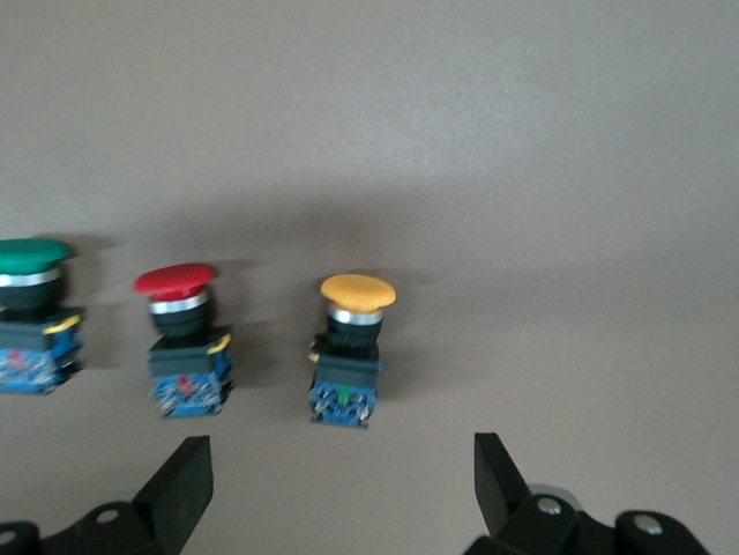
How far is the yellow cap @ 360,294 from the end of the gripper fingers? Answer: Approx. 3.3 inches
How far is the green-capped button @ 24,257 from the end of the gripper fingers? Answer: Approx. 7.4 inches
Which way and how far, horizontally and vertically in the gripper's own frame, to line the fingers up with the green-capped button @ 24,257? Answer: Left by 6.4 inches, then up by 2.5 inches
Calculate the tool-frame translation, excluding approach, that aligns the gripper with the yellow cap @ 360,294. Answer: Right by 0.2 inches, then up by 1.7 inches
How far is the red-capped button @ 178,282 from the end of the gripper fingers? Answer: Approx. 4.8 inches
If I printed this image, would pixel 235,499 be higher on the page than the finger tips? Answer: No
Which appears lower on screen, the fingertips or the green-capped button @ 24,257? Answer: The fingertips
